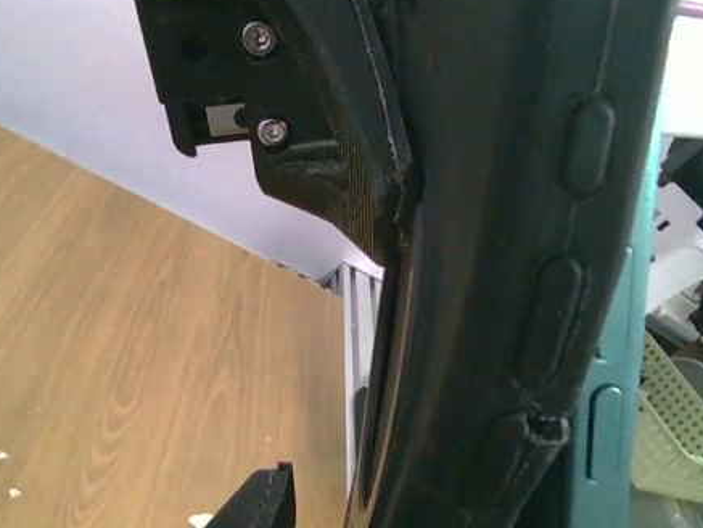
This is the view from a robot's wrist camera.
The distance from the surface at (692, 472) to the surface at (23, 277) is 78.7 cm.
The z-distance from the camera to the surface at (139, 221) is 62.9 cm.
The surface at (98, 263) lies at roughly 55.5 cm from the camera.
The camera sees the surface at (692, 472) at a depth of 78.0 cm.
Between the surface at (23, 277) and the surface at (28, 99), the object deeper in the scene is the surface at (28, 99).
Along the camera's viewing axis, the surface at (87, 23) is 62.0 cm out.
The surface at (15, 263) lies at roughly 50.2 cm from the camera.
